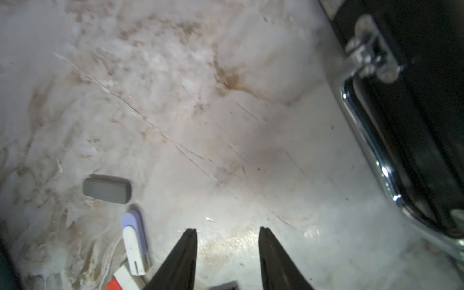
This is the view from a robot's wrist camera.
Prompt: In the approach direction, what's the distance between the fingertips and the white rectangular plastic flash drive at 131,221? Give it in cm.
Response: Approx. 4.7 centimetres.

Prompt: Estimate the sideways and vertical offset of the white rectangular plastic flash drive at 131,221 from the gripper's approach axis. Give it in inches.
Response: Left 3.7 inches, down 1.7 inches.

